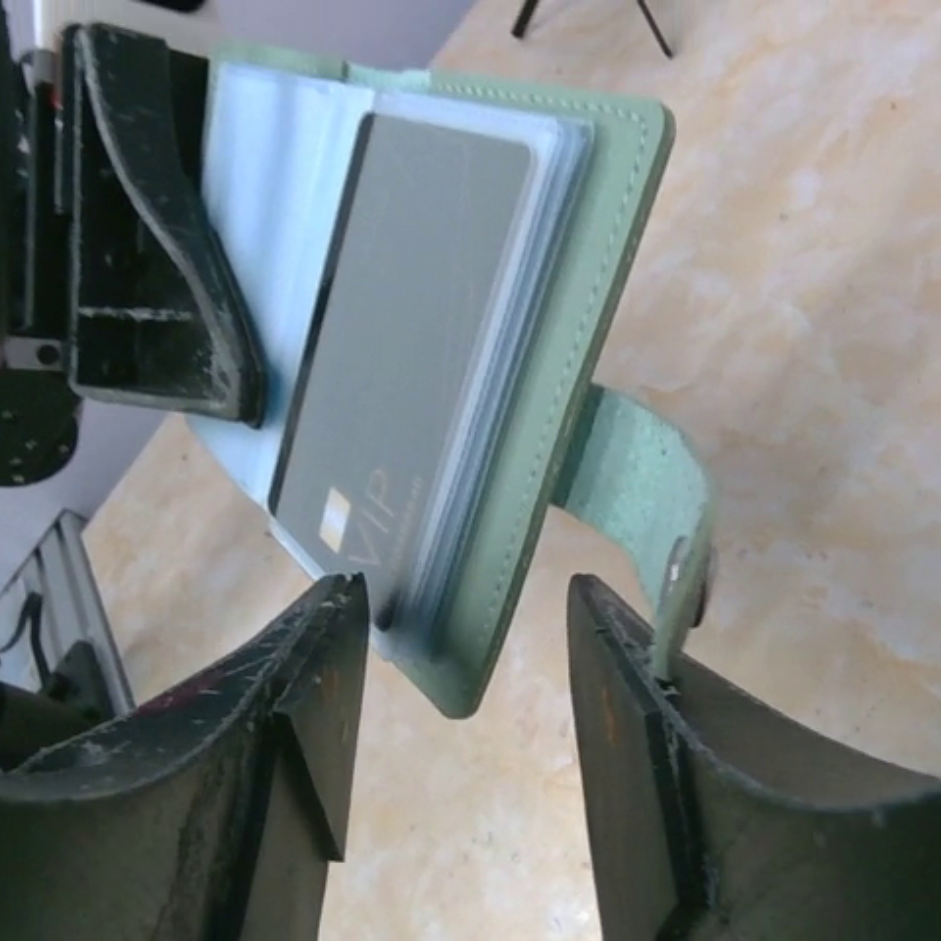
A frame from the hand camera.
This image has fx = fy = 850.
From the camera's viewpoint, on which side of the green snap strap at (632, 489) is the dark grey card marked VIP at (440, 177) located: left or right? left
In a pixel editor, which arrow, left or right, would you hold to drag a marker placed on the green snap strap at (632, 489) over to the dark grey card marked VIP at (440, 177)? left
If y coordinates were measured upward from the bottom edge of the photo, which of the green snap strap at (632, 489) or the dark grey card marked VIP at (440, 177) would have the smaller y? the green snap strap
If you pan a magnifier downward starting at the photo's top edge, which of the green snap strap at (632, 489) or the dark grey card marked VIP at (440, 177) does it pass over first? the dark grey card marked VIP
